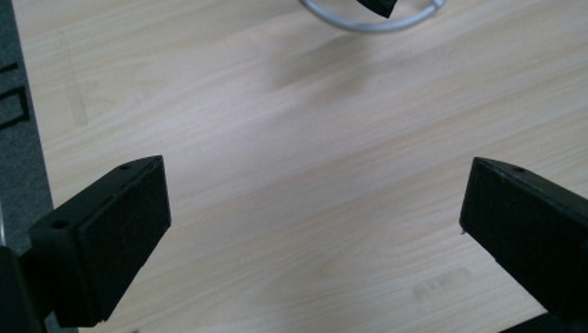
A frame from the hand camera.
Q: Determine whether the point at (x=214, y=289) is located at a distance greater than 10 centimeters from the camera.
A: Yes
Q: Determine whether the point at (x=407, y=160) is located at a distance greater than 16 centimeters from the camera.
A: Yes
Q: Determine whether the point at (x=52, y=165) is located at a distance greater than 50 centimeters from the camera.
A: No
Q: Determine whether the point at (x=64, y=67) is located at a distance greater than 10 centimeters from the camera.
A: Yes
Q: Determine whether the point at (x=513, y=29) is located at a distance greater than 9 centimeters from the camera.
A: Yes
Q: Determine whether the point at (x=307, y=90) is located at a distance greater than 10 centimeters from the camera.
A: Yes
